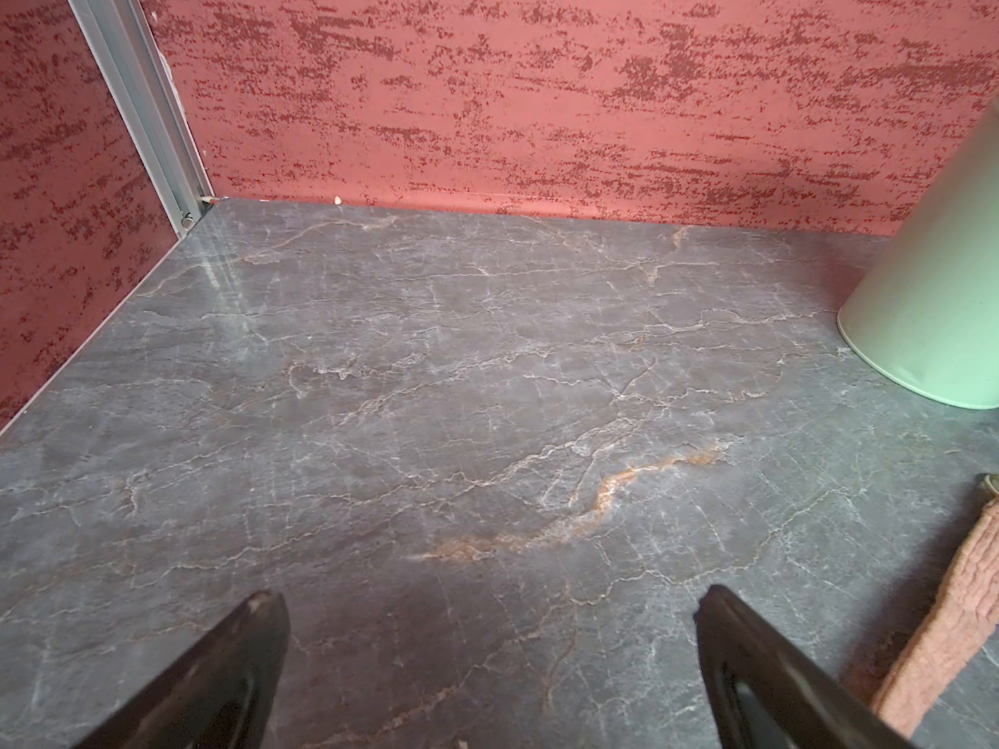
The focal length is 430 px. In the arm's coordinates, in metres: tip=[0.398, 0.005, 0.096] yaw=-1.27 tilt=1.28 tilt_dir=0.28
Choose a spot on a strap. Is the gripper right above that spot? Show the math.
Strap: pixel (925, 663)
Where the gripper would land: (473, 699)
Error right in the picture ≈ 0.172 m
Error up in the picture ≈ 0.011 m
Picture right, in the arm's axes = (cos(yaw), sin(yaw)) = (cos(-1.27), sin(-1.27)) = (0.296, -0.955)
Picture up, in the arm's axes = (-sin(yaw), cos(yaw)) = (0.955, 0.296)
Move = error right * picture right + error up * picture up = 0.172 * (0.296, -0.955) + 0.011 * (0.955, 0.296) = (0.061, -0.161) m
Goal = tip + move = (0.398, 0.005) + (0.061, -0.161) = (0.459, -0.156) m
Distance to move = sqrt(0.061^2 + (-0.161)^2) = 0.172 m
Lined up (within 0.02 m)? 0.172 >= 0.02, so no
